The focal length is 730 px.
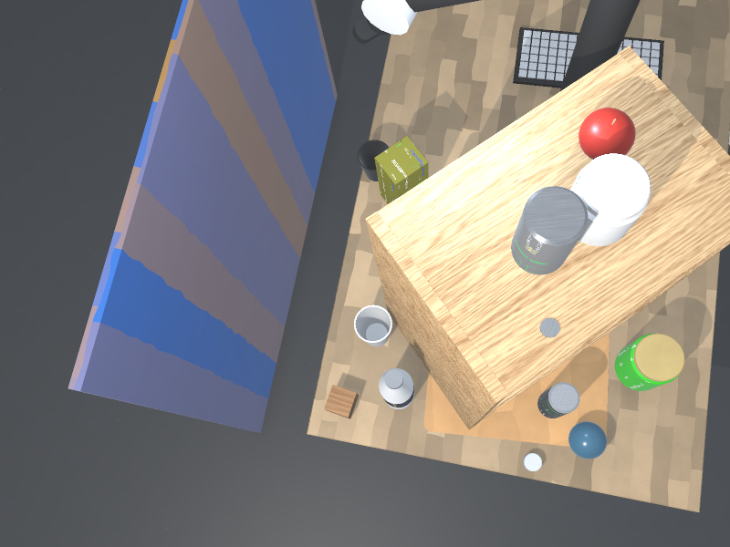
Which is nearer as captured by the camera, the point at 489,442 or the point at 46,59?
the point at 489,442

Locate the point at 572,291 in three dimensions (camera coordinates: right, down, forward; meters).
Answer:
(0.243, 0.021, 0.853)

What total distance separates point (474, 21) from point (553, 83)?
0.751 ft

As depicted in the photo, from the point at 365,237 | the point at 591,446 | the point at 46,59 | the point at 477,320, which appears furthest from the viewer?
the point at 46,59

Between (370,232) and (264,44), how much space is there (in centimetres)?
87.5

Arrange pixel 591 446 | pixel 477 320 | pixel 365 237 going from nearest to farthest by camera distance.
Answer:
pixel 477 320 < pixel 591 446 < pixel 365 237

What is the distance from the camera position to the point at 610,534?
2.066 meters

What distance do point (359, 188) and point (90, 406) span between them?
4.241 ft

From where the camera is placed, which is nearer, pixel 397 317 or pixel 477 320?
pixel 477 320

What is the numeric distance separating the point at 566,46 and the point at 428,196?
82.8cm

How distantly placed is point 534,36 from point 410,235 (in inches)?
34.22

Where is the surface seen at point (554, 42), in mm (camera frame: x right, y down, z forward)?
(403, -492, 1548)

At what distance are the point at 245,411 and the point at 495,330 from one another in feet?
4.243

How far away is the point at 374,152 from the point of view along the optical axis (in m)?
1.494

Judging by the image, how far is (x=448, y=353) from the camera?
951 millimetres

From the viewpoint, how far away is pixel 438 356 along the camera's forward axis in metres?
1.079

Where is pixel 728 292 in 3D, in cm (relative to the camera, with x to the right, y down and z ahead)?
(110.7, 5.7, 221.7)

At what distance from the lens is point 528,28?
1565 mm

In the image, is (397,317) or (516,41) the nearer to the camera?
(397,317)

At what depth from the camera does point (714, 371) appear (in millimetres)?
2160

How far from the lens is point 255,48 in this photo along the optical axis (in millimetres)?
1575

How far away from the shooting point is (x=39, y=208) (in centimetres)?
248.1

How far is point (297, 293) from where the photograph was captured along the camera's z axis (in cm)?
232.8
